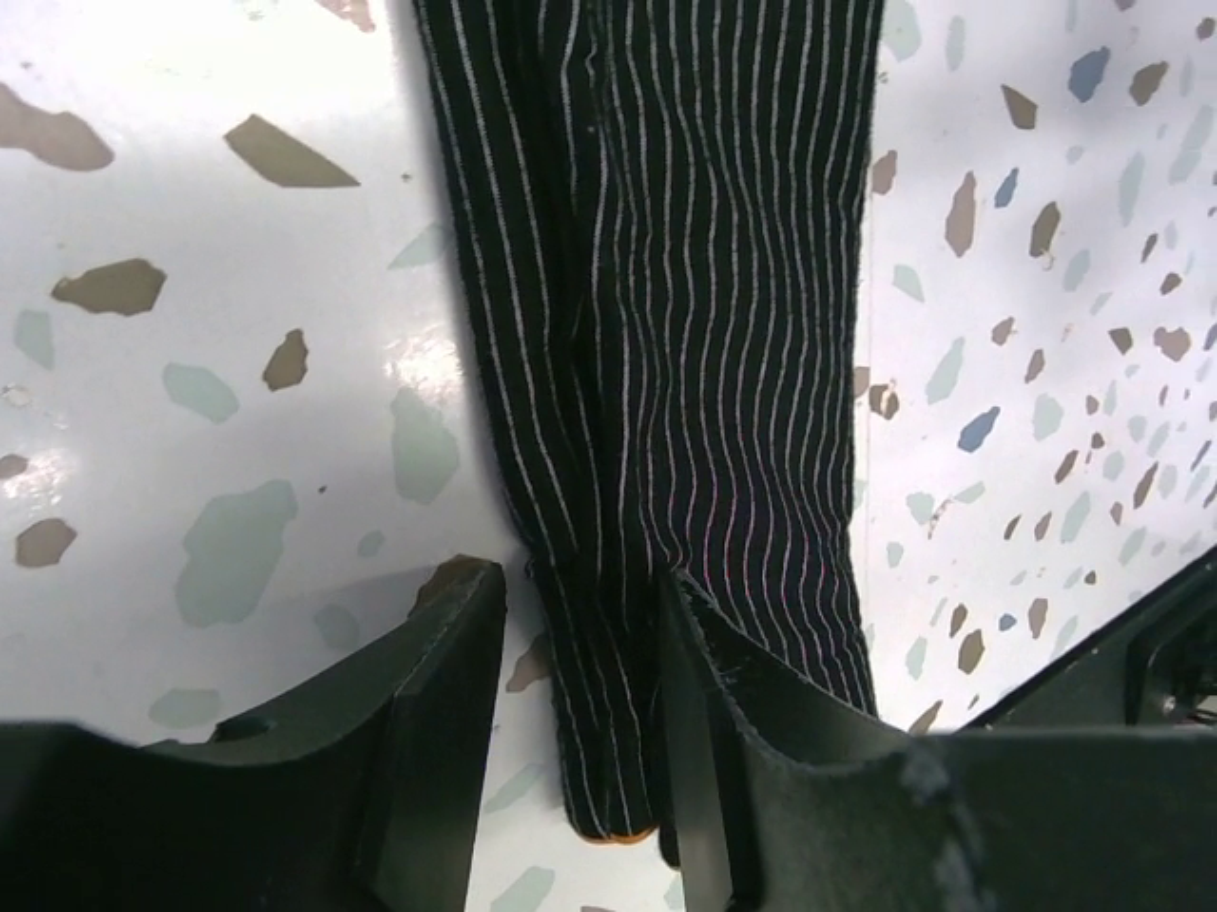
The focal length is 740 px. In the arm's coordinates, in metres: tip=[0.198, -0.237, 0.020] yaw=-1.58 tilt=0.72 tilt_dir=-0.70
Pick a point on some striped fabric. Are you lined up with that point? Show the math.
Striped fabric: at (656, 156)
Spot straight below the gripper: (574, 579)
Error right in the picture ≈ 0.019 m
Error up in the picture ≈ 0.081 m
Picture right, in the arm's axes = (cos(yaw), sin(yaw)) = (cos(-1.58), sin(-1.58)) = (-0.009, -1.000)
Picture up, in the arm's axes = (-sin(yaw), cos(yaw)) = (1.000, -0.009)
Move = error right * picture right + error up * picture up = 0.019 * (-0.009, -1.000) + 0.081 * (1.000, -0.009) = (0.081, -0.020) m
Target = tip + move = (0.198, -0.237) + (0.081, -0.020) = (0.279, -0.257) m
Length of the move = sqrt(0.081^2 + (-0.020)^2) = 0.083 m
Lined up (within 0.02 m)? 0.083 >= 0.02, so no
